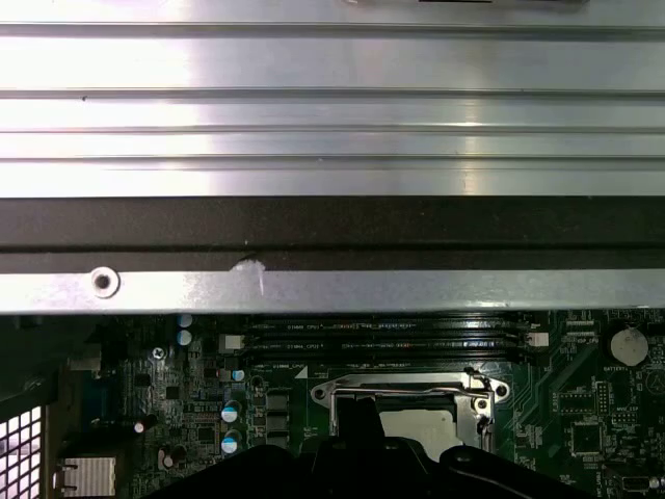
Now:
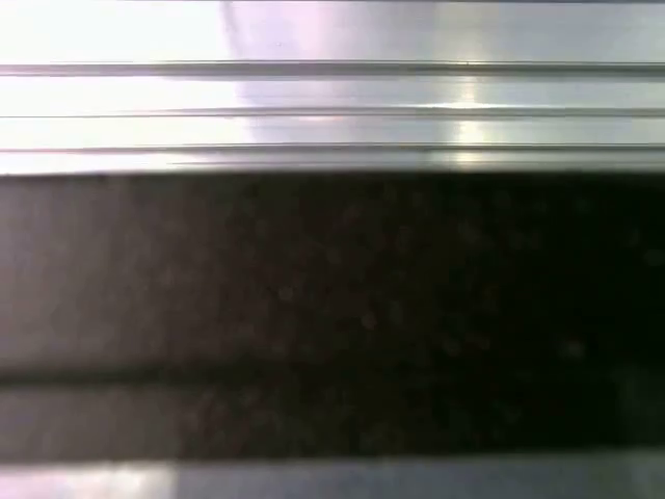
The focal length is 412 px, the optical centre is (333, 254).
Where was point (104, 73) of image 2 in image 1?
[236, 96]
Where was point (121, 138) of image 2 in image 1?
[250, 149]
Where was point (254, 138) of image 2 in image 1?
[356, 150]
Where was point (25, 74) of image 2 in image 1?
[174, 97]
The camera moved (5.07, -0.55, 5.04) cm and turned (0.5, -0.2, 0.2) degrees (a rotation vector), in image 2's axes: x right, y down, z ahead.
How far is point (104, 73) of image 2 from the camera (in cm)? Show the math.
Same point in image 1: (236, 96)
Lens distortion: small
Without the rotation = (236, 96) rotated by (-0.5, 0.2, -0.2) degrees = (237, 101)
Shift in x = 237 − 104 = 133 px
Pixels from centre = 237 − 333 = -96 px
Depth = (focal length × move right − pixels from centre × move ahead) ÷ shift = (412 × 5.07 − (-96) × 5.04) ÷ 133 = (2088.84 − (-483.84)) ÷ 133 = 2572.68 ÷ 133 = 19.3 cm
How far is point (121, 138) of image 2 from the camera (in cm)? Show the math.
Same point in image 1: (250, 149)
Lens distortion: small
Without the rotation = (250, 149) rotated by (-0.5, 0.2, -0.2) degrees = (251, 153)
Shift in x = 251 − 121 = 130 px
Pixels from centre = 251 − 333 = -82 px
Depth = (focal length × move right − pixels from centre × move ahead) ÷ shift = (412 × 5.07 − (-82) × 5.04) ÷ 130 = (2088.84 − (-413.28)) ÷ 130 = 2502.12 ÷ 130 = 19.2 cm
